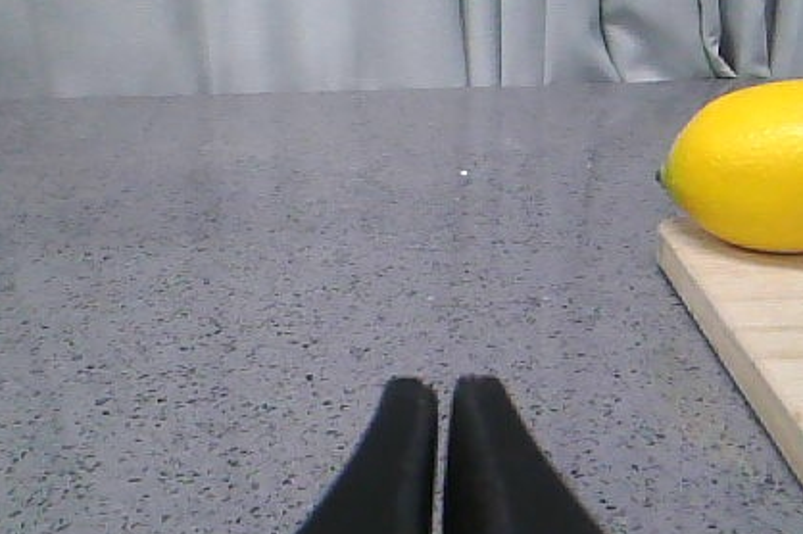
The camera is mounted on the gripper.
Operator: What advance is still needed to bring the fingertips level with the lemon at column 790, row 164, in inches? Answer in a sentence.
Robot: The along-axis distance from the fingertips to the lemon at column 790, row 164 works out to 8.8 in.
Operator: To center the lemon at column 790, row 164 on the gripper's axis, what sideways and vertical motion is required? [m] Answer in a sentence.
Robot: The in-plane displacement from the gripper axis to the lemon at column 790, row 164 amounts to 0.128 m to the right and 0.044 m down.
